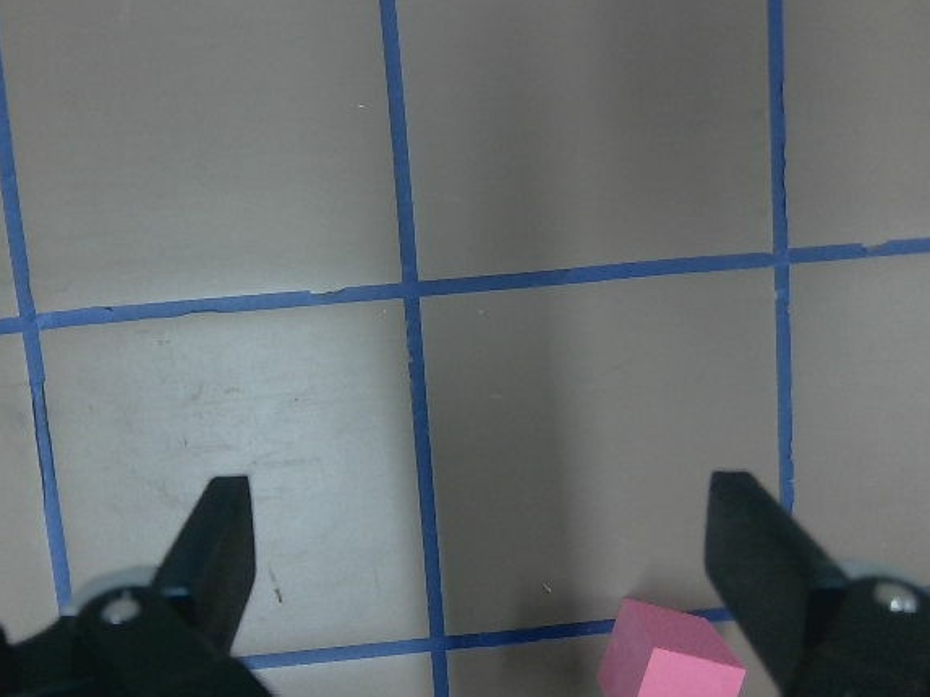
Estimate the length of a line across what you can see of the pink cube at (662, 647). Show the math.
True size ≈ 7.4 cm
Edge pixels: (608, 647), (728, 647)
Apparent size = 728 − 608 = 120 px
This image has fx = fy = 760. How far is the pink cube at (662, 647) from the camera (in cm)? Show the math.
Distance from the camera = focal length × true size / apparent size = 760 × 7.4 / 120 = 46.9 cm
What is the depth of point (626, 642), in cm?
48.3
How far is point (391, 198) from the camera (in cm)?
47.0
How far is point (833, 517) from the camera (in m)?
0.506
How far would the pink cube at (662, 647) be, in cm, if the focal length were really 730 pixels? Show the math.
Distance from the camera = focal length × true size / apparent size = 730 × 7.4 / 120 = 45.0 cm
